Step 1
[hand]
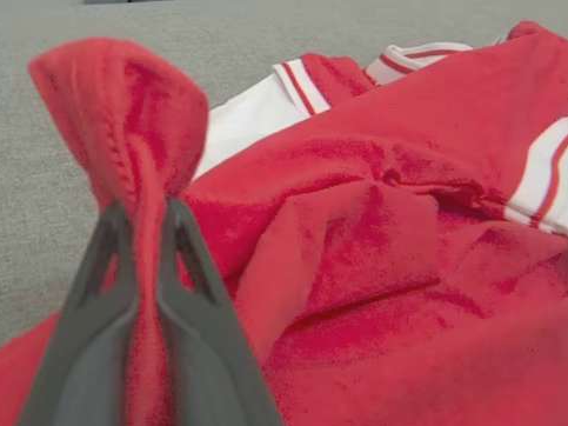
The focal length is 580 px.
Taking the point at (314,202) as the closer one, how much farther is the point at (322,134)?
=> 3.4 centimeters
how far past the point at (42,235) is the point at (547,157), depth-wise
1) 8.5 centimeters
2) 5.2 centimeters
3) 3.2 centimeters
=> 1) 8.5 centimeters
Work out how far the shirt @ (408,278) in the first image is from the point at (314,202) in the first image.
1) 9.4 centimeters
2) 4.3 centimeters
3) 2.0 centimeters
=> 2) 4.3 centimeters
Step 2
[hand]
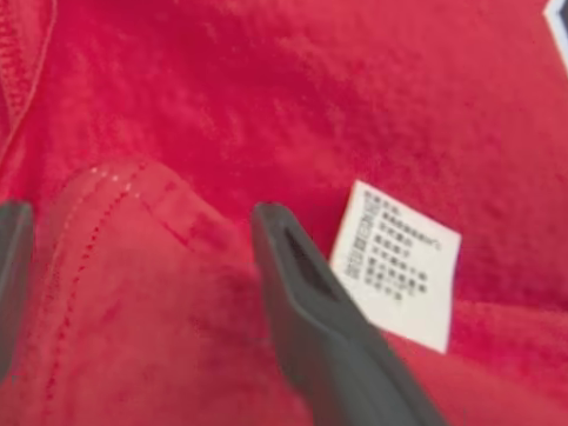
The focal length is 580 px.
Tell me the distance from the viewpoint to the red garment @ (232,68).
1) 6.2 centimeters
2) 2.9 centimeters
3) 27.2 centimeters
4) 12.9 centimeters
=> 4) 12.9 centimeters
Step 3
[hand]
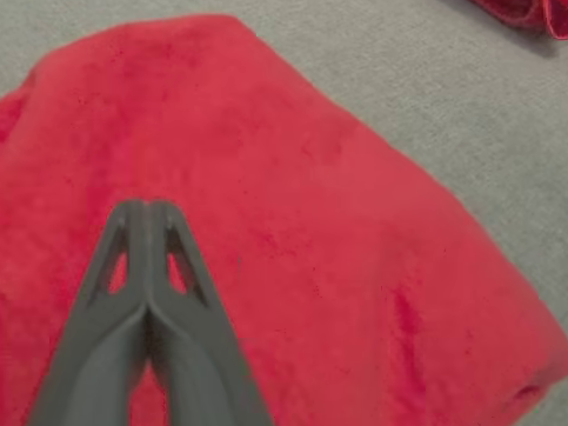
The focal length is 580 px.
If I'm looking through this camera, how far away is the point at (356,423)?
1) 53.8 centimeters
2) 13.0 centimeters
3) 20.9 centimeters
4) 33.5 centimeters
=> 2) 13.0 centimeters
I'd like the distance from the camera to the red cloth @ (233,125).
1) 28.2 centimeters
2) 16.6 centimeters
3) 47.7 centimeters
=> 2) 16.6 centimeters
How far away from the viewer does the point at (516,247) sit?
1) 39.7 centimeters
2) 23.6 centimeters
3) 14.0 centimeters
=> 2) 23.6 centimeters
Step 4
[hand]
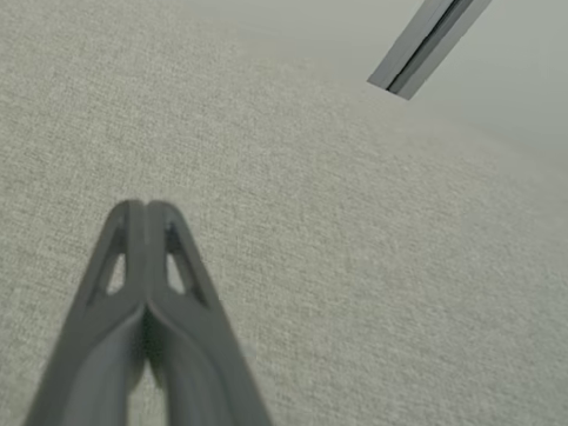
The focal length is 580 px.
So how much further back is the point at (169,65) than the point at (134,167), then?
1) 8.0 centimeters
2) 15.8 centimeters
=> 1) 8.0 centimeters
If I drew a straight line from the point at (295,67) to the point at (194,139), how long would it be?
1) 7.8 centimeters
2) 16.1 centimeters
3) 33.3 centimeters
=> 2) 16.1 centimeters
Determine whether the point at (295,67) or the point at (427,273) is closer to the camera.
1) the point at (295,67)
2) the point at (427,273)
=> 2) the point at (427,273)
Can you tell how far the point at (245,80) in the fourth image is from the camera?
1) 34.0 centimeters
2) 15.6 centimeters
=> 1) 34.0 centimeters
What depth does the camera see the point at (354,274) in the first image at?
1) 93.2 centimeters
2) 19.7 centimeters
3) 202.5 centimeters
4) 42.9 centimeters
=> 2) 19.7 centimeters
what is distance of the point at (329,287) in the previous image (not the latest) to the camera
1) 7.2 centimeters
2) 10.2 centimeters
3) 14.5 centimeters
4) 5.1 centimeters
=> 3) 14.5 centimeters
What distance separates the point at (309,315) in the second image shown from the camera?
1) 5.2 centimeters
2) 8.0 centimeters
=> 2) 8.0 centimeters
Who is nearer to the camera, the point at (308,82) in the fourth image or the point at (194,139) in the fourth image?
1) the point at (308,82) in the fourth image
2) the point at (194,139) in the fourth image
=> 2) the point at (194,139) in the fourth image
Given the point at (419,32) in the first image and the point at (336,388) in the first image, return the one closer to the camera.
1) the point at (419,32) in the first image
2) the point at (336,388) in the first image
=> 2) the point at (336,388) in the first image
